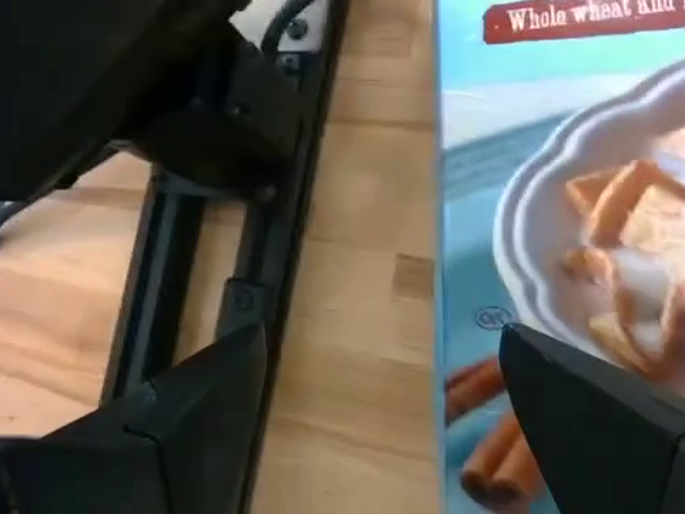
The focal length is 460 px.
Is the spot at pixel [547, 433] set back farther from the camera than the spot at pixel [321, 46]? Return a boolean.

False

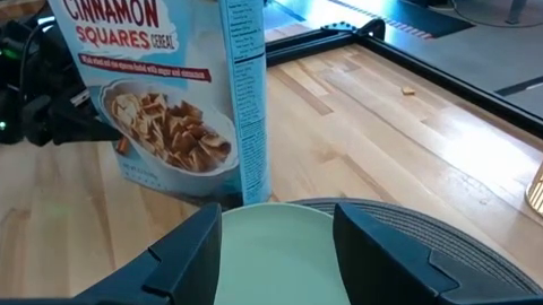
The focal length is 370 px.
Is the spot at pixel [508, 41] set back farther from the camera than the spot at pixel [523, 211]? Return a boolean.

True

